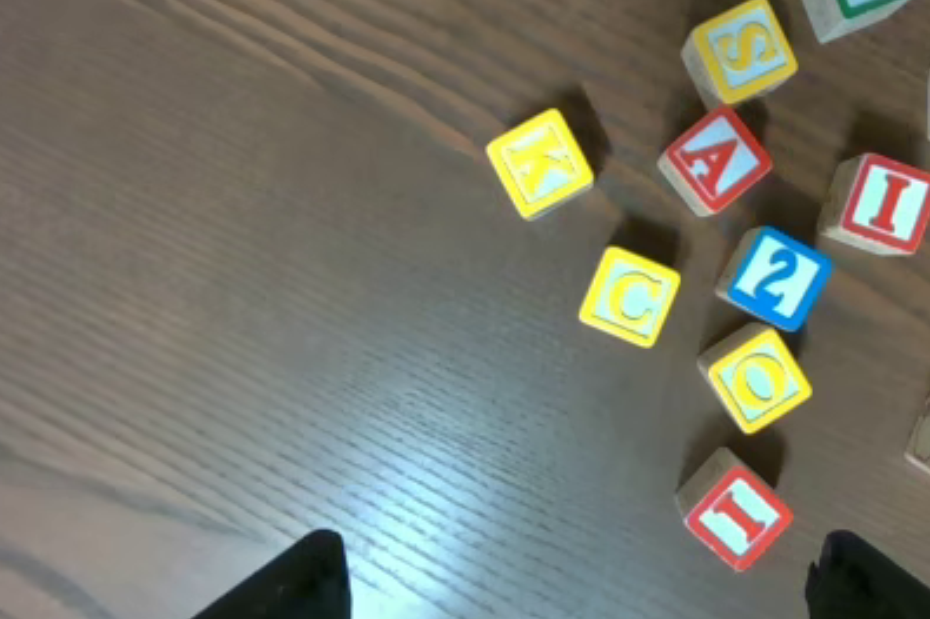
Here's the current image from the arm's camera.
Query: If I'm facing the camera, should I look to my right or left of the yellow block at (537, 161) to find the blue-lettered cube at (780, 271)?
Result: left
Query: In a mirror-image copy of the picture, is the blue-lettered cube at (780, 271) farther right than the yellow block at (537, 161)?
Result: no
